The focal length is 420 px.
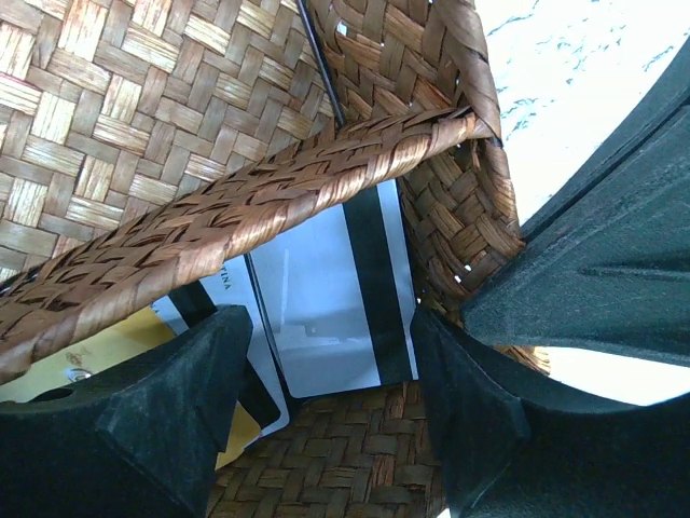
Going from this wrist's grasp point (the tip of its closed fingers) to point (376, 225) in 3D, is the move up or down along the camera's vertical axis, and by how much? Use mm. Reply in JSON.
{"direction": "up", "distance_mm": 32}

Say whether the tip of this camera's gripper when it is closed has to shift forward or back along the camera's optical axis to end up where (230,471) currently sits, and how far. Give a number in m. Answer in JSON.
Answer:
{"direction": "forward", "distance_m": 0.020}

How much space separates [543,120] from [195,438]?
20.5 centimetres

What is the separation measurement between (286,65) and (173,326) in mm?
96

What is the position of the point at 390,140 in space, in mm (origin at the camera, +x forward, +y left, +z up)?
(104, -10, 30)

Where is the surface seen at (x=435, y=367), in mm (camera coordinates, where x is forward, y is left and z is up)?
(136, -28, -33)

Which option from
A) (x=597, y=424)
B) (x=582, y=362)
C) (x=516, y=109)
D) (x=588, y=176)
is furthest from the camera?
(x=582, y=362)

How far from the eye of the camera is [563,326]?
11.2 cm

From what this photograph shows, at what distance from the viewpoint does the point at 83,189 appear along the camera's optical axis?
0.417 feet

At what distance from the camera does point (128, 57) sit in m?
0.125

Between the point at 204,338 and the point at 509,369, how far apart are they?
0.082 meters

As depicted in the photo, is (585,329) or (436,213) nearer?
(585,329)

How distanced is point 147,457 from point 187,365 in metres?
0.025

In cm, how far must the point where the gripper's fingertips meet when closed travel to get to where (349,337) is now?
1.4

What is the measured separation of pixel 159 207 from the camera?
0.454ft

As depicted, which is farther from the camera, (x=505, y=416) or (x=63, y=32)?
(x=63, y=32)

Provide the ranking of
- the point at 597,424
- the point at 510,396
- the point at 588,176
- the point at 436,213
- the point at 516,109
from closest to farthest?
the point at 597,424
the point at 510,396
the point at 588,176
the point at 436,213
the point at 516,109

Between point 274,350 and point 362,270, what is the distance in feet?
0.151

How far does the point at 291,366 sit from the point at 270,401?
0.017 metres

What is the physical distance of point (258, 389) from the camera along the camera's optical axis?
160 mm

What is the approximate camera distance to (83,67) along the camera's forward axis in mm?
120

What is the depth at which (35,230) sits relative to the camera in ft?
0.406

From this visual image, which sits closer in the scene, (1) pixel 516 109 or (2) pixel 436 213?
(2) pixel 436 213

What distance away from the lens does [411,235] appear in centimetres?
14.3

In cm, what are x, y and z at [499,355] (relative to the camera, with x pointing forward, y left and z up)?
(9.7, -3.5, -2.1)

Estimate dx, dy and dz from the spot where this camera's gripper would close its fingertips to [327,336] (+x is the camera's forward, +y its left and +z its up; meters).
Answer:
(0.009, 0.001, -0.008)

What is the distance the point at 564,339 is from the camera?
114 millimetres
